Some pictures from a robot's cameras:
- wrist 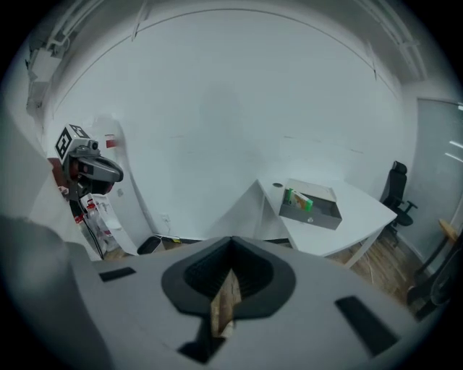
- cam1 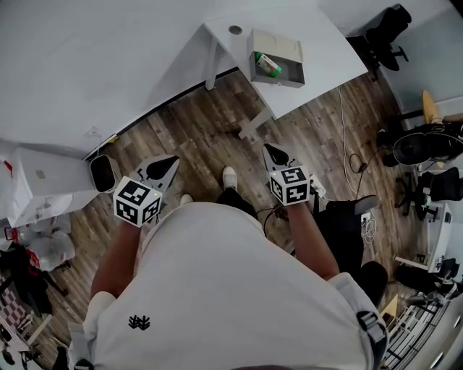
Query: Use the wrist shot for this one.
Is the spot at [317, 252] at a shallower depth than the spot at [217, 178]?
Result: Yes.
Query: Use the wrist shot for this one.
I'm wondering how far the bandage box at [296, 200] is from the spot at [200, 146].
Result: 614 millimetres.
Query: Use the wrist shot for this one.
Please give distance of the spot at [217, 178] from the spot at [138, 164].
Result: 646 millimetres.
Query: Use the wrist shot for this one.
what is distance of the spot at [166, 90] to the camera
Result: 509 millimetres.
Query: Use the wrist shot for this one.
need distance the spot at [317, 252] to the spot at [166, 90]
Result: 1070 millimetres.
